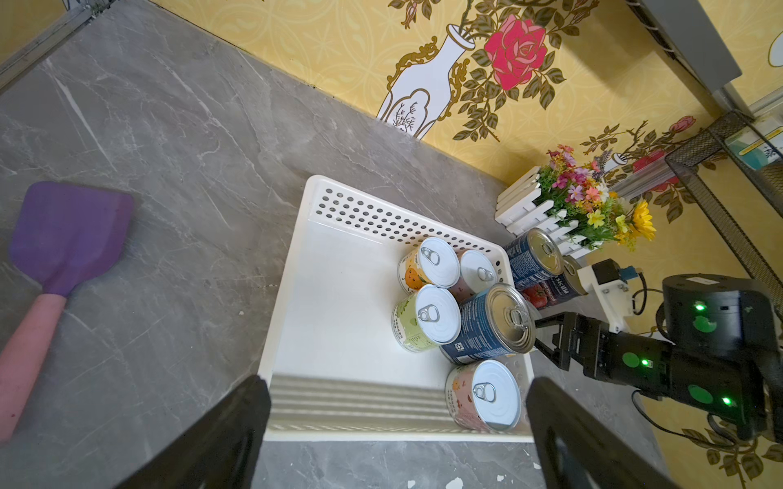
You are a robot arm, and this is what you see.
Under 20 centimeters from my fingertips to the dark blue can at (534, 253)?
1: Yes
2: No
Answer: 2: No
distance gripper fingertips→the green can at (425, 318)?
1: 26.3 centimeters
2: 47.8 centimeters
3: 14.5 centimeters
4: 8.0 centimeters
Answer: 1: 26.3 centimeters
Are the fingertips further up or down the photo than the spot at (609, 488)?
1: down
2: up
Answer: 2: up
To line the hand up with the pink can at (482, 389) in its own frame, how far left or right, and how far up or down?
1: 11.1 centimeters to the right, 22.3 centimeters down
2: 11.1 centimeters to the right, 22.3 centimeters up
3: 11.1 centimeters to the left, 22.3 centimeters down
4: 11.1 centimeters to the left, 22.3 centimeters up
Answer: 1: 11.1 centimeters to the right, 22.3 centimeters down
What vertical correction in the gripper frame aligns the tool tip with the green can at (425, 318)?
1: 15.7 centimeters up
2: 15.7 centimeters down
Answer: 2: 15.7 centimeters down
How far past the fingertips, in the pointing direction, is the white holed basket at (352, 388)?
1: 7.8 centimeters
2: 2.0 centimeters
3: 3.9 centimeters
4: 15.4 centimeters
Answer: 4: 15.4 centimeters
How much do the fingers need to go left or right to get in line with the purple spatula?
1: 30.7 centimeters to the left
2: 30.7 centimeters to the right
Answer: 1: 30.7 centimeters to the left
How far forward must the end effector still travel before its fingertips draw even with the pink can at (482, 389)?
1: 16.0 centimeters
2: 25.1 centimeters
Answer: 1: 16.0 centimeters
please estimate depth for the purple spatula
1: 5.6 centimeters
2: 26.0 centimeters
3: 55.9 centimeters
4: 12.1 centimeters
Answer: 2: 26.0 centimeters
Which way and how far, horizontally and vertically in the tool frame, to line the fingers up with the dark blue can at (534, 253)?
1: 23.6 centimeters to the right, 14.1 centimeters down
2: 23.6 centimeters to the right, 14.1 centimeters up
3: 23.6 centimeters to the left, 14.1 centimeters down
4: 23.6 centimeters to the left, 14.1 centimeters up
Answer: 1: 23.6 centimeters to the right, 14.1 centimeters down
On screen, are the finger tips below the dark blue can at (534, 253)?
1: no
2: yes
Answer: 2: yes
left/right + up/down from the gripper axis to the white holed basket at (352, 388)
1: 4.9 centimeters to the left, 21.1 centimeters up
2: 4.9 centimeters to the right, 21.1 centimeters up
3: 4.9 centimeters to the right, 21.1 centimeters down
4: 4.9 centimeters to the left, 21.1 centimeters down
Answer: 4: 4.9 centimeters to the left, 21.1 centimeters down
